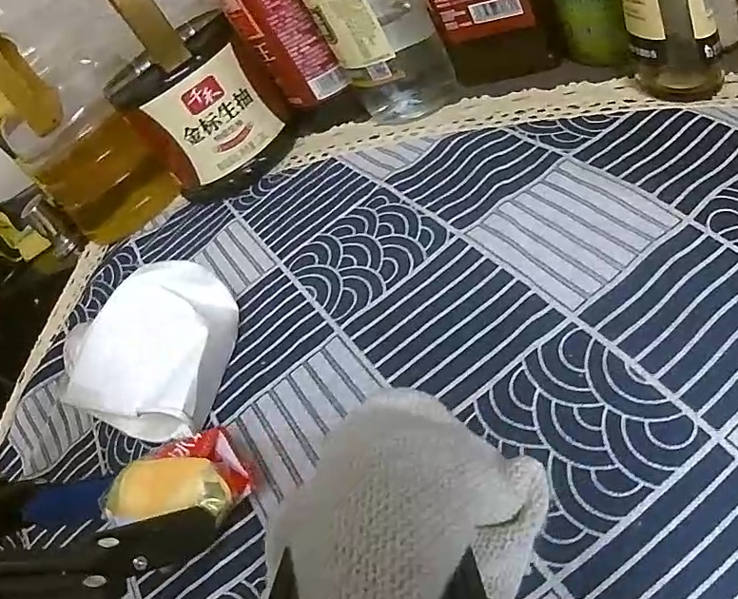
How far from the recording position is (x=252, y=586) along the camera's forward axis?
201mm

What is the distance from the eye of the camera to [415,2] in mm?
326

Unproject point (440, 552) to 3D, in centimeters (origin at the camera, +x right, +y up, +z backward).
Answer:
(1.4, -4.7, -10.1)

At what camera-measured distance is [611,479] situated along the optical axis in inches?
6.76

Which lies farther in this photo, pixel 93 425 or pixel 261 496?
pixel 93 425

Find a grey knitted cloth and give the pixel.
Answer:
[388, 533]

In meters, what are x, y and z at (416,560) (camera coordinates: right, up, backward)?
(0.009, -0.047, -0.099)

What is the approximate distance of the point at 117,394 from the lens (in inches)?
10.31

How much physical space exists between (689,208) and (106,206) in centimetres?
40.6

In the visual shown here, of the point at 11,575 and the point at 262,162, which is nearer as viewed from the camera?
the point at 11,575

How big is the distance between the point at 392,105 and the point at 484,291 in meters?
0.168

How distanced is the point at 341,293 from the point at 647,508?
17.4 centimetres

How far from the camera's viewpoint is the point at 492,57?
0.346 meters

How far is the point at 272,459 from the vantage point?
0.781ft

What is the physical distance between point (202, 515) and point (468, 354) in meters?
0.121

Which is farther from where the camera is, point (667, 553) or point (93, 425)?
point (93, 425)

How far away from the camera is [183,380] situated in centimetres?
25.5

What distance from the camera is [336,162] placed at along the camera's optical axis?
372 millimetres

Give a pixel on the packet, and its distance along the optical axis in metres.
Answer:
(169,491), 0.211 metres
